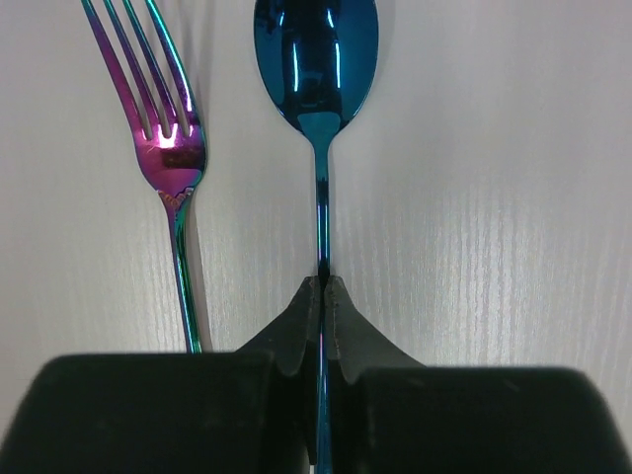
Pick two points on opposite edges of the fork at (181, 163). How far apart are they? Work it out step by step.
True size ≈ 2.4 cm
Edge pixels: (144, 175), (205, 156)
Apparent size = sqrt((205 - 144)^2 + (175 - 156)^2) = 64 px
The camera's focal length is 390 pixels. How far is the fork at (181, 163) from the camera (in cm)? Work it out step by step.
Distance = focal length * true size / apparent size = 390 * 2.4 / 64 = 14.6 cm
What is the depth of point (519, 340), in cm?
14.7
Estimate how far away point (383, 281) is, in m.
0.146
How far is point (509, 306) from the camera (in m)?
0.145
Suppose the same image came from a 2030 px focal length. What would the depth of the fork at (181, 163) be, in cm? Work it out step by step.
Distance = focal length * true size / apparent size = 2030 * 2.4 / 64 = 76.1 cm
